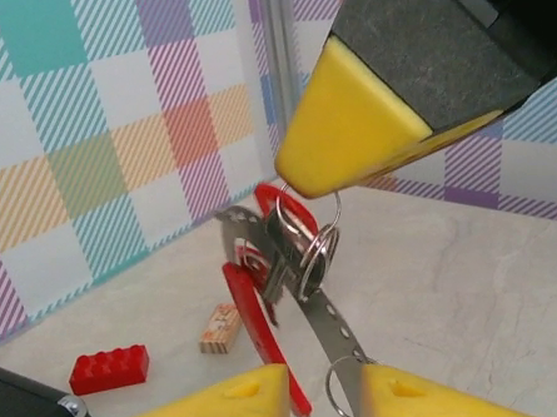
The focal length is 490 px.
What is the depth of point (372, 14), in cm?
12.2
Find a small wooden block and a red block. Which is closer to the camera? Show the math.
Small wooden block: at (224, 323), depth ~ 49.5 cm
Red block: at (105, 371), depth ~ 44.4 cm
Comparison: 44.4 < 49.5
Closer to the camera: red block
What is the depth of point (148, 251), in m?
0.71
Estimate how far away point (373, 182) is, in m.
0.88
